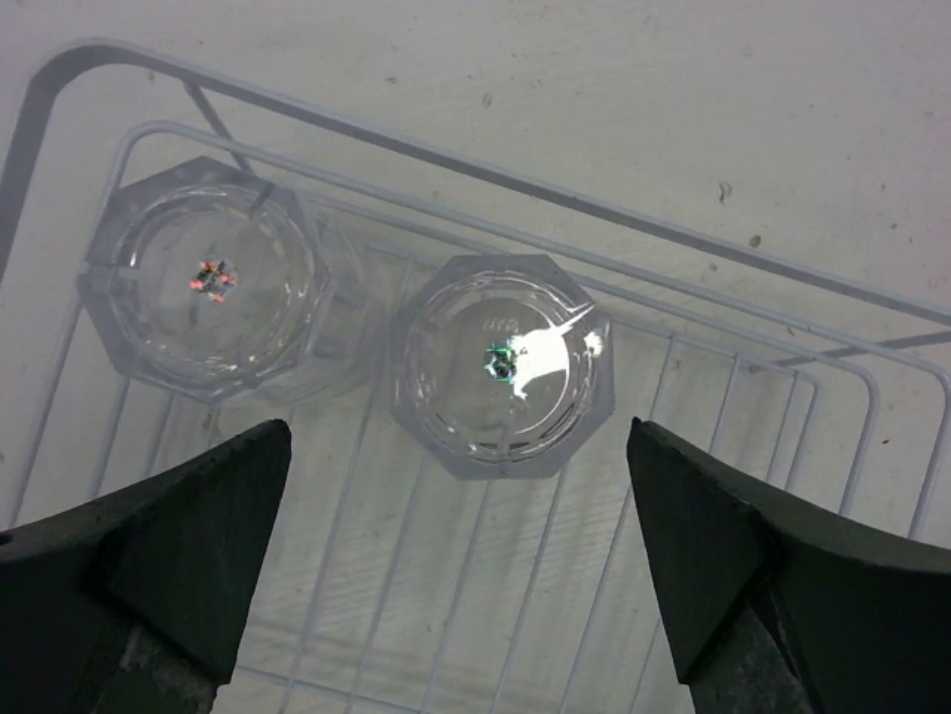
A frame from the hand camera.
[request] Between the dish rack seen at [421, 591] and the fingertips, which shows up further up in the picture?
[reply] the fingertips
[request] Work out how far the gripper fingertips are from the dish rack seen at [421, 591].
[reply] 15.0 centimetres
